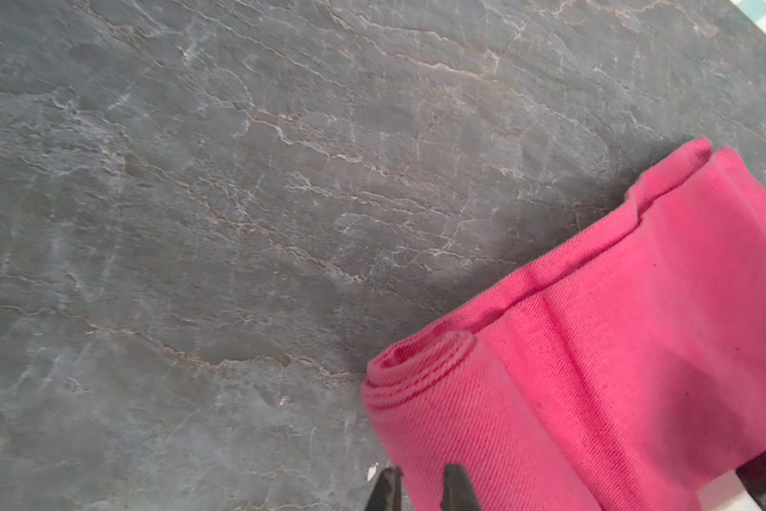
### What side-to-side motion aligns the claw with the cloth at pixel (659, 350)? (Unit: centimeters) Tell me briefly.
About 14.4 cm right.

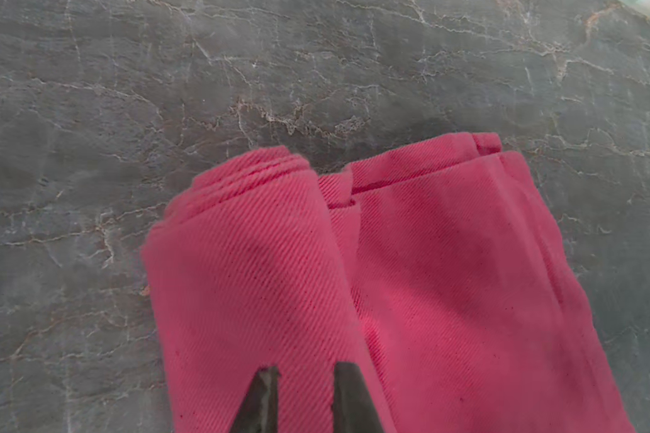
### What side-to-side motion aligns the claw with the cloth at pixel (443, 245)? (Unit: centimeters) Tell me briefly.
About 7.7 cm right.

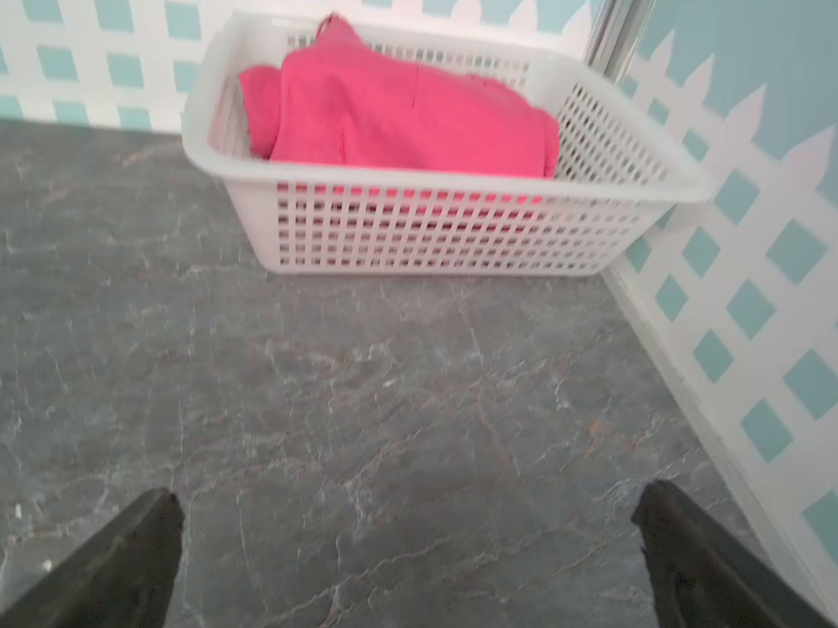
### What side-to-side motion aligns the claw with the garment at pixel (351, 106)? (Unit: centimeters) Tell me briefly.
About 4.5 cm left.

